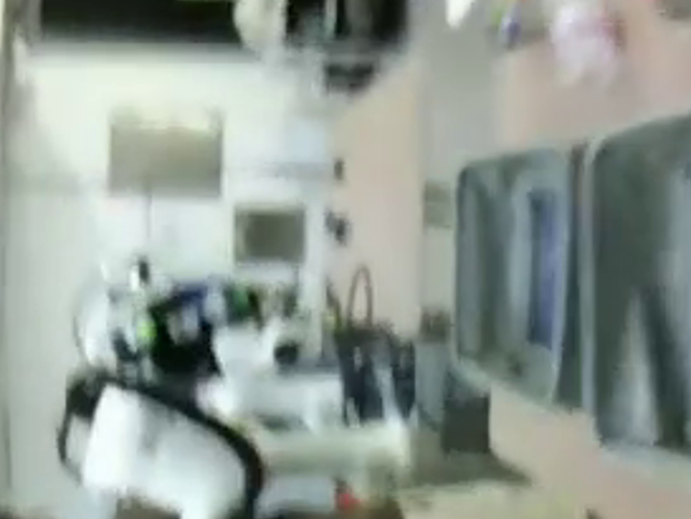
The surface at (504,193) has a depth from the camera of 99.8 cm.
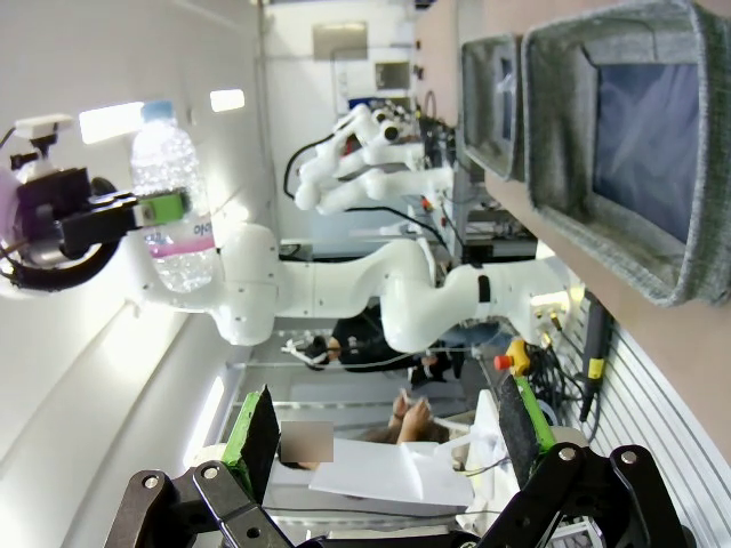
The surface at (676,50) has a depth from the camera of 24.1 cm.
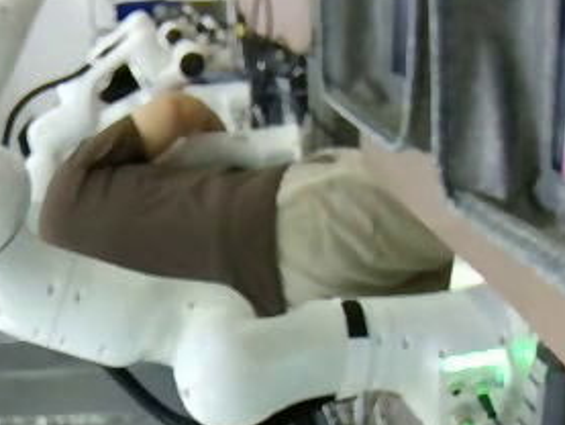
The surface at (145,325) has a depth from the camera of 81.1 cm.
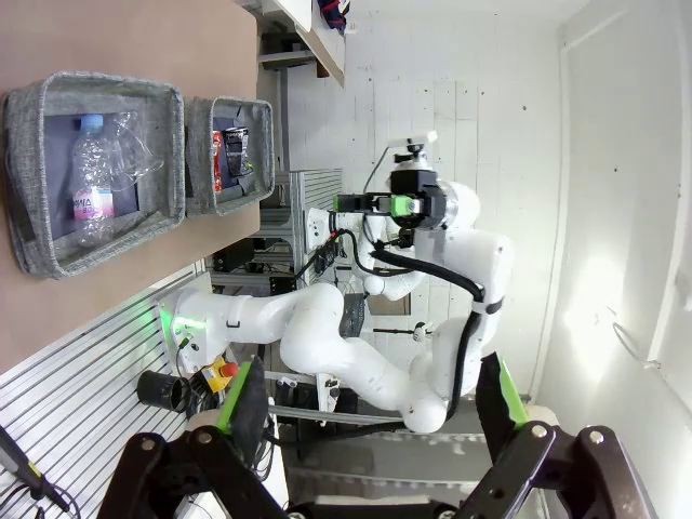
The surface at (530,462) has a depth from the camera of 8.4 cm.
